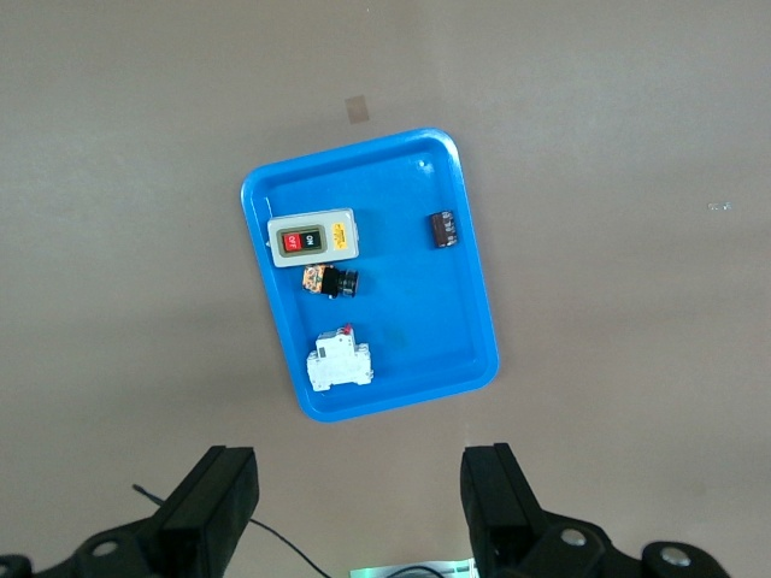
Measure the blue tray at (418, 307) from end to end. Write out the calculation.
Actual size ≈ 32.9 cm
Opposite edges: (343, 148), (402, 405)
Apparent size = √((402 - 343)² + (405 - 148)²) = 264 px
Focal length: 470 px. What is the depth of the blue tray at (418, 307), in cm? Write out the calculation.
Distance from the camera = focal length · actual size / apparent size = 470 · 32.9 / 264 = 58.6 cm
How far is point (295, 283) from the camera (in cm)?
59.8
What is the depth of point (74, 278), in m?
0.595
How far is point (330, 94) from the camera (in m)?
0.561
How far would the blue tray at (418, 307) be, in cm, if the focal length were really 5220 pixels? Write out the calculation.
Distance from the camera = focal length · actual size / apparent size = 5220 · 32.9 / 264 = 650.5 cm
